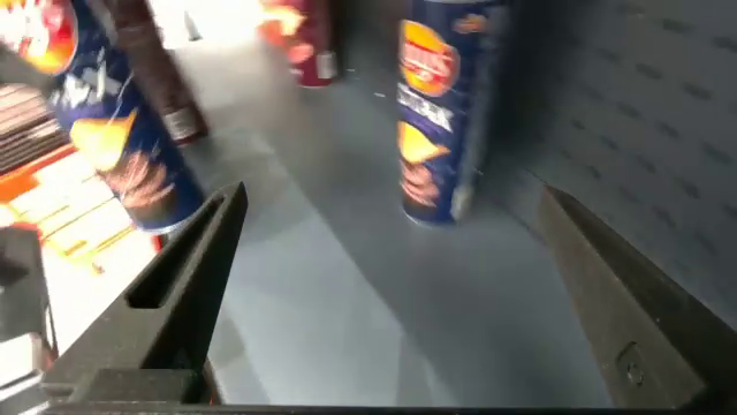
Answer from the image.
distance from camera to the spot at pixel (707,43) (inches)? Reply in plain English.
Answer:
From where the picture was taken, the spot at pixel (707,43) is about 7.8 in away.
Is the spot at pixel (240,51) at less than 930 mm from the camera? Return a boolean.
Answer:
True
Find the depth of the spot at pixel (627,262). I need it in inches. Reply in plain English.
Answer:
In camera coordinates, the spot at pixel (627,262) has a depth of 3.4 in.
